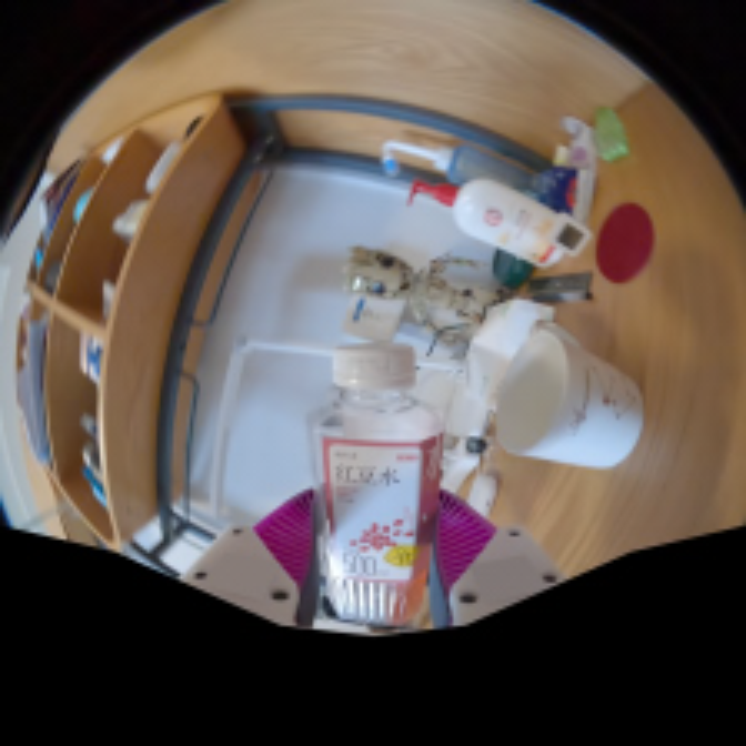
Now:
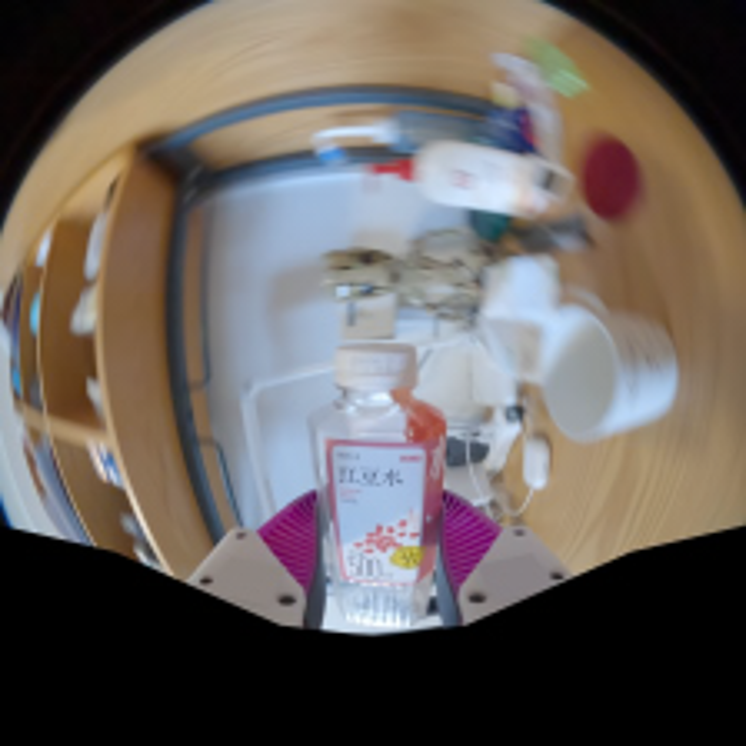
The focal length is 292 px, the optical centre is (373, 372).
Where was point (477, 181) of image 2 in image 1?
[507, 223]
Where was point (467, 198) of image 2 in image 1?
[494, 236]
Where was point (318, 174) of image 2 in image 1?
[374, 180]
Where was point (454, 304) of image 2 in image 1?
[455, 333]
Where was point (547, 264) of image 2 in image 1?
[544, 309]
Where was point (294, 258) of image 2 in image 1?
[327, 245]
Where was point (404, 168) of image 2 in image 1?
[448, 195]
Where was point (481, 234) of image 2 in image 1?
[498, 277]
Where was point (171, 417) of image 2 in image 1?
[165, 342]
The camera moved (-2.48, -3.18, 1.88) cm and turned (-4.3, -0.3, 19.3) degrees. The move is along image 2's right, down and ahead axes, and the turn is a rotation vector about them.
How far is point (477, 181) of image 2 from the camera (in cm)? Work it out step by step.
Match in image 1: (507, 223)
Lens distortion: too large to triangulate
Estimated depth ≈ 22.9 cm
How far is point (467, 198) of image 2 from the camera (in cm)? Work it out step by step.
Match in image 1: (494, 236)
Lens distortion: too large to triangulate
Estimated depth ≈ 24.9 cm
